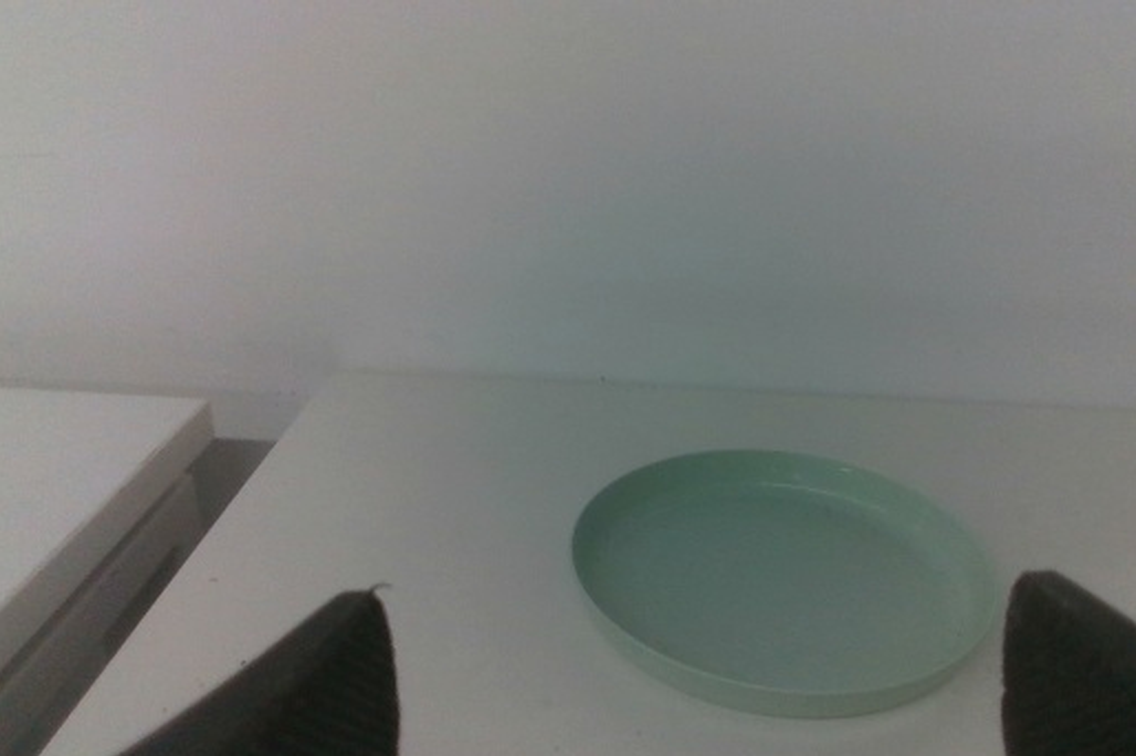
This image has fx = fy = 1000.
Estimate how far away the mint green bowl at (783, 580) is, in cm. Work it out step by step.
Actual size ≈ 18.9 cm
Edges: (582, 584), (997, 584)
Size in pixels = 997 − 582 = 415 px
Distance = focal length × actual size / size in pixels = 1000 × 18.9 / 415 = 45.5 cm
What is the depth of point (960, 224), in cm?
61.3
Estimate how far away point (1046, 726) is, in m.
0.107
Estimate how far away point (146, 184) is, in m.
0.606
